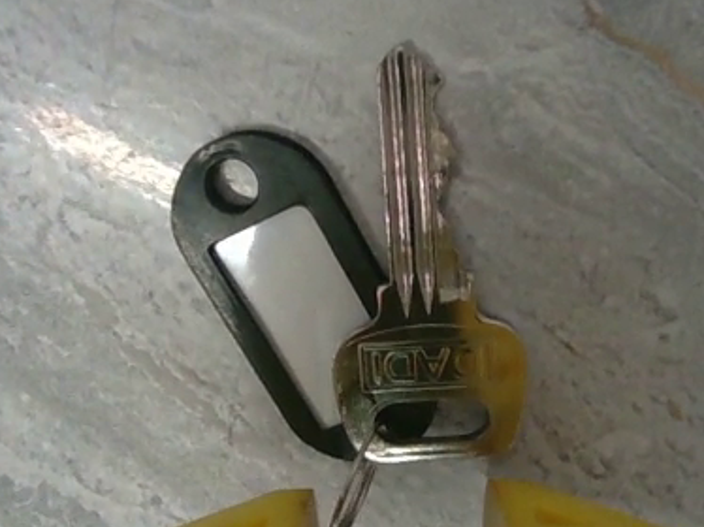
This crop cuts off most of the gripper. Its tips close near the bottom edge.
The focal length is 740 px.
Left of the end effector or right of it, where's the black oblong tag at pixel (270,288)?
left

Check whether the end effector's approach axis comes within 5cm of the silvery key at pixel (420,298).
yes

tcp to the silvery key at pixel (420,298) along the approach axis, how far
approx. 0.4in

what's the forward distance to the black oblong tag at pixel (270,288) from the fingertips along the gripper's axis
approx. 0.7in

